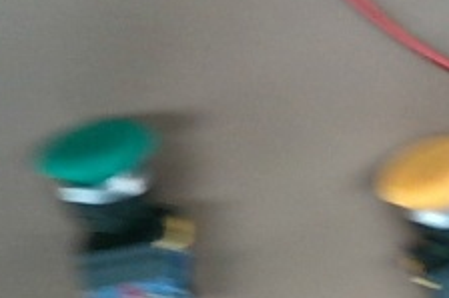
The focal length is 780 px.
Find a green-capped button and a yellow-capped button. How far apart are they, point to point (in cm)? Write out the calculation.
Green-capped button: at (97, 151), depth: about 26.1 cm
Yellow-capped button: at (439, 171), depth: about 27.2 cm
Difference across the image: about 11.7 cm
Depth difference = 27.2 - 26.1 = 1.1 cm
Total distance = sqrt(difference across the image^2 + depth difference^2) = sqrt(11.7^2 + 1.1^2) = 11.8 cm
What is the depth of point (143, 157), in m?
0.27
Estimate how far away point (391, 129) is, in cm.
28.8
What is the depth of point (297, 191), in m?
0.30
